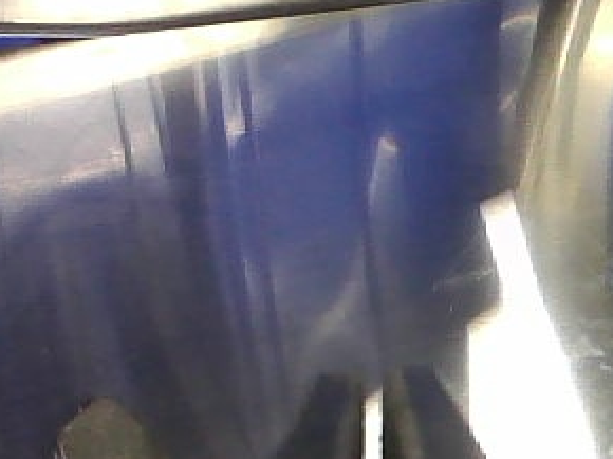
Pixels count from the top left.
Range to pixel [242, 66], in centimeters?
60.9cm
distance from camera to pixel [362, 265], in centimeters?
48.6cm
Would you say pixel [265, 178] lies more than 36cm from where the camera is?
yes
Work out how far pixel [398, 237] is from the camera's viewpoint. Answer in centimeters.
50.4cm
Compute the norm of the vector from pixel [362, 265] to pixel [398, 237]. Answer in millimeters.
29mm
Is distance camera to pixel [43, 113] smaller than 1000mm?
yes
